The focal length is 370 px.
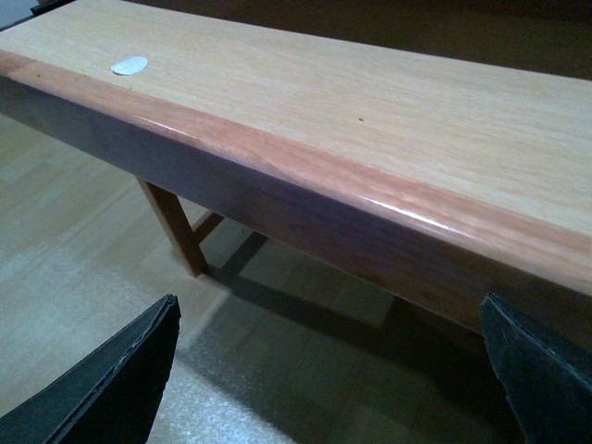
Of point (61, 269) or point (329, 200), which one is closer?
point (329, 200)

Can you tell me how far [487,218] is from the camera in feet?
0.342

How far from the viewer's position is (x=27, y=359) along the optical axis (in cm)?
84.9

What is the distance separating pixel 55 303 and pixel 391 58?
1.039 meters

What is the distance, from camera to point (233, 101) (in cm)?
20.7

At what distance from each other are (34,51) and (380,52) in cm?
25.6

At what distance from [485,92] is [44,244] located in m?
1.237

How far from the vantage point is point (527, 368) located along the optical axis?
83 mm

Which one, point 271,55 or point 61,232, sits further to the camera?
point 61,232

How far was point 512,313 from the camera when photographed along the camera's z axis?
90 millimetres

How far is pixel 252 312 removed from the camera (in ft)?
2.896

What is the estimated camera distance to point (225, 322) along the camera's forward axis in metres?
0.872

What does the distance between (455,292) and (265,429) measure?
2.389ft

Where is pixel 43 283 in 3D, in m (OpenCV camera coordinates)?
(-0.686, 0.155, 0.991)

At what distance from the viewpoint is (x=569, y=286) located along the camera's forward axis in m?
0.090

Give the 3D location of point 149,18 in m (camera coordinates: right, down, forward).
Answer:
(-0.123, -0.175, 0.306)

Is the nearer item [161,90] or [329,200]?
[329,200]
